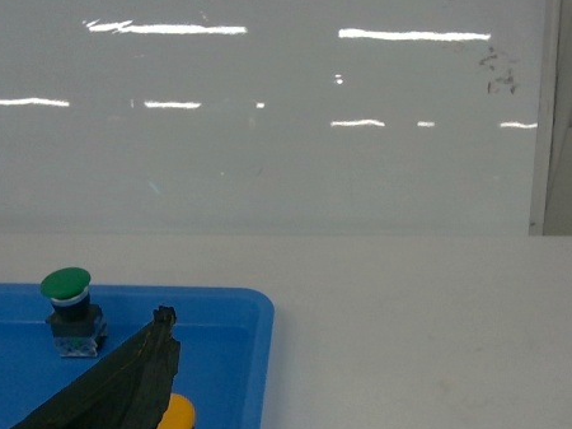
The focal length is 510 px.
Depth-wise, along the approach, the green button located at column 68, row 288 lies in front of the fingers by 251 millimeters.
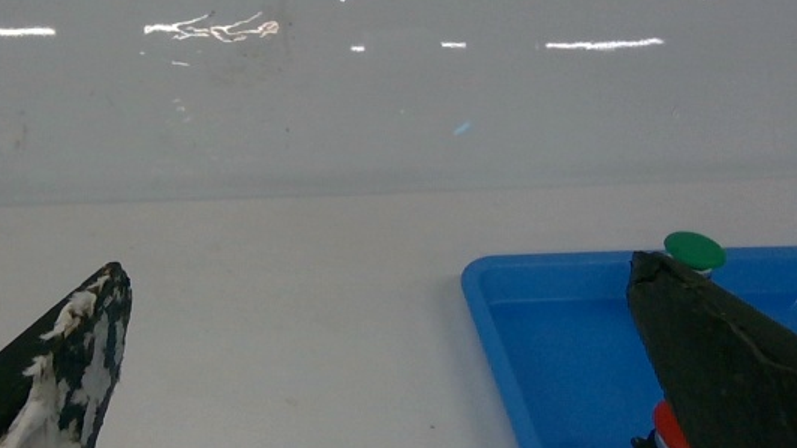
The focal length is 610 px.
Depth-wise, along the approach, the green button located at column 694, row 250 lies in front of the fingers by 243 millimeters.
